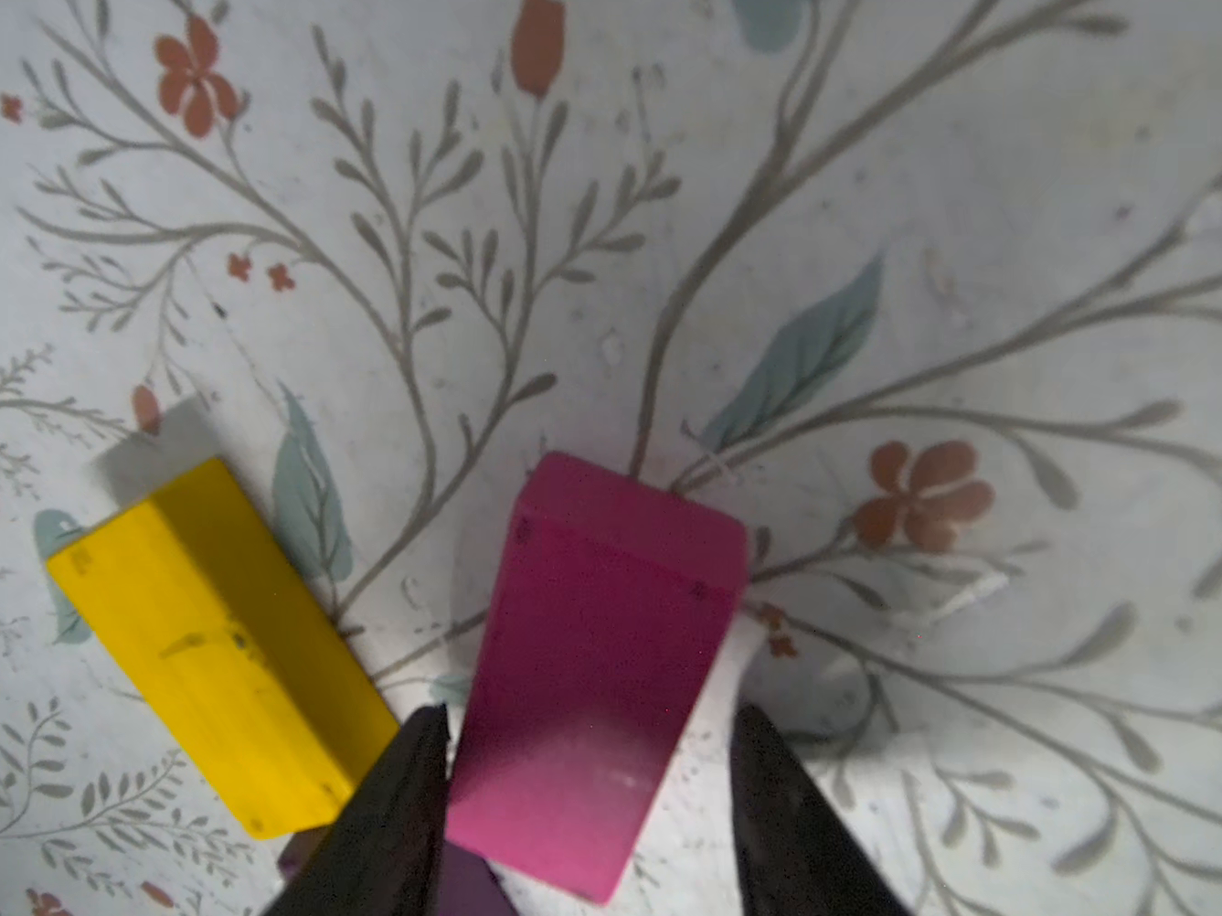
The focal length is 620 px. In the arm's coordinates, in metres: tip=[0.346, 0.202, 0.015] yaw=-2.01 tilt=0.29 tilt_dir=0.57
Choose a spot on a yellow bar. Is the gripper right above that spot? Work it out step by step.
Yellow bar: pixel (209, 644)
Spot straight below the gripper: (598, 744)
Gap right in the picture ≈ -0.060 m
Gap up in the picture ≈ 0.014 m
Picture right, in the arm's axes = (cos(yaw), sin(yaw)) = (cos(-2.01), sin(-2.01)) = (-0.425, -0.905)
Picture up, in the arm's axes = (-sin(yaw), cos(yaw)) = (0.905, -0.425)
Move = gap right * picture right + gap up * picture up = -0.060 * (-0.425, -0.905) + 0.014 * (0.905, -0.425) = (0.038, 0.048) m
New position = tip + move = (0.346, 0.202) + (0.038, 0.048) = (0.384, 0.250) m
Length of the move = sqrt(0.038^2 + 0.048^2) = 0.061 m
Lined up (within 0.02 m)? 0.061 >= 0.02, so no
